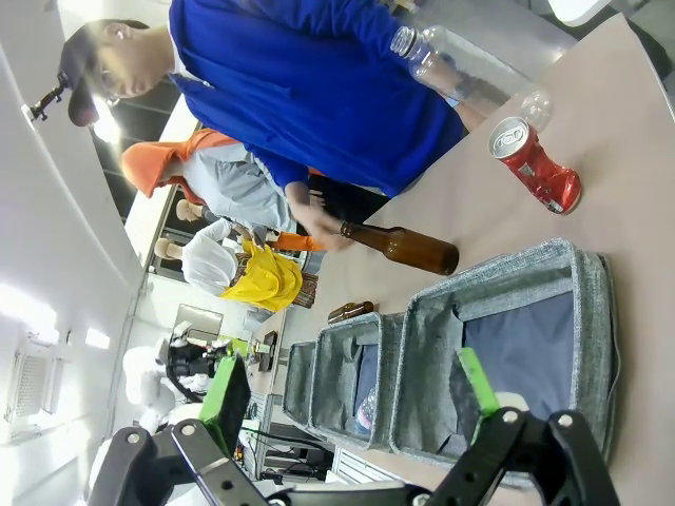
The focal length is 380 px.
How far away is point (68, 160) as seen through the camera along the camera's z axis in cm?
230.2

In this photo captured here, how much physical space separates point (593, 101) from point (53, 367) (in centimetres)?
369.6

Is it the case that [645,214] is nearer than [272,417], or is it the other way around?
[645,214]

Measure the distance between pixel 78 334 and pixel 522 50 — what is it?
4372 mm

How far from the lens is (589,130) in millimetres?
369

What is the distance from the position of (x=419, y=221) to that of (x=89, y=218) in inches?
133.15

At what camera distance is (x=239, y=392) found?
12.7 cm

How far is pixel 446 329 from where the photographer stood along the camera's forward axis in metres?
0.53

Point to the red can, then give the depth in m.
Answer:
(535, 164), 0.348 m

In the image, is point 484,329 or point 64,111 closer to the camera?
point 484,329

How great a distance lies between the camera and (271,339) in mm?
2512

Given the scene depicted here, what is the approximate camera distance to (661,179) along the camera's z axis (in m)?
0.27

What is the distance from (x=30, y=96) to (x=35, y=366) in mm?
2004

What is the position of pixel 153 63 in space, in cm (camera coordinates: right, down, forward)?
(-37.0, -39.4, 63.3)

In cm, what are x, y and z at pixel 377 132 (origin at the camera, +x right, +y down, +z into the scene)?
(7.8, -25.9, 74.0)

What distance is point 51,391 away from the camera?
2446 millimetres

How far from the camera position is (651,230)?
10.75 inches
